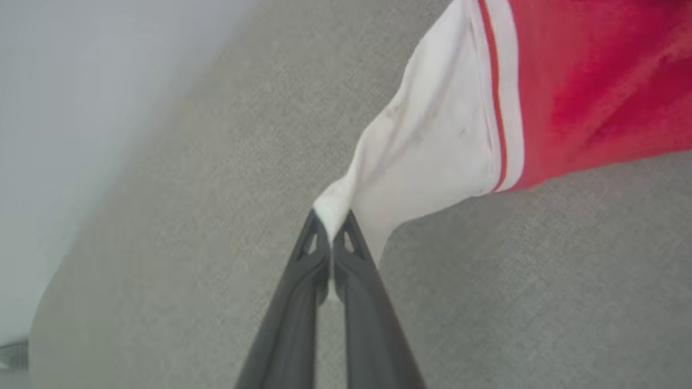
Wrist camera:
Q: Does the spot at [260, 101] appear deeper in the image than the spot at [592, 156]?
Options: No | Yes
A: Yes
Q: Which is nearest the camera out of the spot at [31, 123] and the spot at [372, 65]?
Options: the spot at [31, 123] | the spot at [372, 65]
A: the spot at [372, 65]
Q: Is the spot at [128, 333] or is the spot at [113, 122] the farther one from the camera?
Options: the spot at [128, 333] | the spot at [113, 122]
A: the spot at [113, 122]
Q: Checking: how far is the spot at [257, 62] from my camera right now?
Options: 14.5 centimeters | 27.7 centimeters
A: 27.7 centimeters
